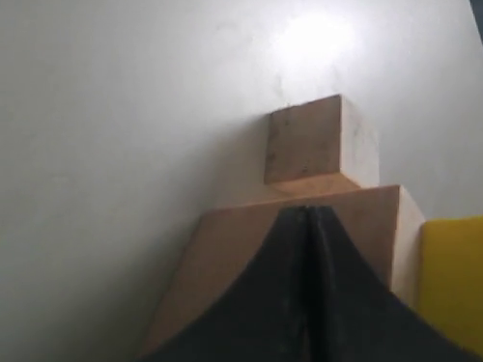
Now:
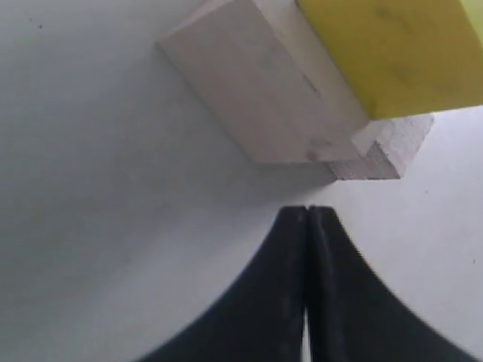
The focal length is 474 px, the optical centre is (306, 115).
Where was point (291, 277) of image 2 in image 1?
on the gripper
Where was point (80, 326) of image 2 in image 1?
out of view
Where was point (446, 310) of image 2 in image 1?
out of view
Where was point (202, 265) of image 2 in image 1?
out of view
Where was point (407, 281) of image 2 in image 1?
out of view
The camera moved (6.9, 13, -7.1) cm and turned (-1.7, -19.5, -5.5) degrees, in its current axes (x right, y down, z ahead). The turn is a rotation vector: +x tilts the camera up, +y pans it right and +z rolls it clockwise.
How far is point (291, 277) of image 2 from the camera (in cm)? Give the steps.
Same point in image 1: it moves with the camera, so can't triangulate
Estimated depth ≈ 8.3 cm
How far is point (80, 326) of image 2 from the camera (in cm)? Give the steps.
Same point in image 1: out of view, so can't triangulate
Estimated depth ≈ 19.1 cm
